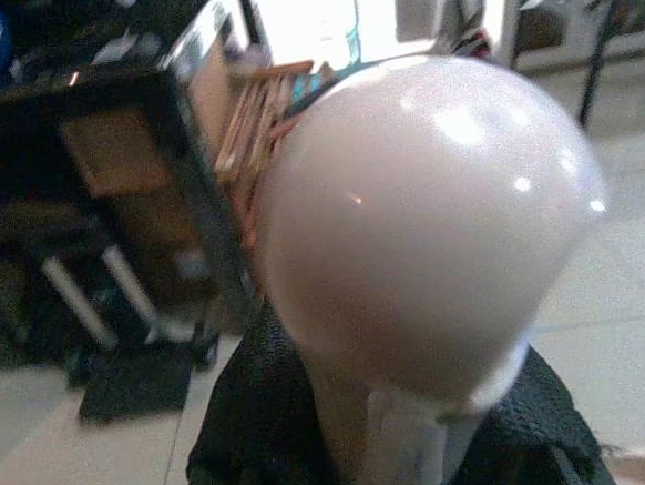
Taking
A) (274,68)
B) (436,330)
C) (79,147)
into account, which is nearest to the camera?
(436,330)

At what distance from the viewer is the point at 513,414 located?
0.197 ft

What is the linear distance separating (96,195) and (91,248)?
0.133m

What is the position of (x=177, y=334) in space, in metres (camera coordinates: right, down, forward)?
(-0.350, 0.223, 1.090)

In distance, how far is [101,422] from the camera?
0.942m

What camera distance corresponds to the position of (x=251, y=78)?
1141 mm

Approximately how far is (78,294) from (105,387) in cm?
21.2

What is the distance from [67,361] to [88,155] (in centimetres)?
44.8

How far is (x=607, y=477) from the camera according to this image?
2.25 inches

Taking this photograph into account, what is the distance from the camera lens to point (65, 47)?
830 mm

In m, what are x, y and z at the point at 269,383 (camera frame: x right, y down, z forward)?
(-0.007, 0.019, 0.062)

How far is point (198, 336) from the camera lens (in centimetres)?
97.5

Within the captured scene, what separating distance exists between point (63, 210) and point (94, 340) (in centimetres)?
28.6

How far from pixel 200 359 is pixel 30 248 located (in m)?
0.395

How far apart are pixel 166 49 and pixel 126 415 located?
2.341ft

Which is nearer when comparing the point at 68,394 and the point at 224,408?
the point at 224,408

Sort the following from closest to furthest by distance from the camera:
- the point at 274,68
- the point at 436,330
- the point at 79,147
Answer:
1. the point at 436,330
2. the point at 79,147
3. the point at 274,68

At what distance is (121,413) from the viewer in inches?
35.90

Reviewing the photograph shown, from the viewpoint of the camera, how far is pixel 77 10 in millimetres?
952

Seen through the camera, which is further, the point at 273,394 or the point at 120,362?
the point at 120,362

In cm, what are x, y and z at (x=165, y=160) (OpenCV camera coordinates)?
(-27.8, -14.6, 79.8)

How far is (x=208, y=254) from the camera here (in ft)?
3.014
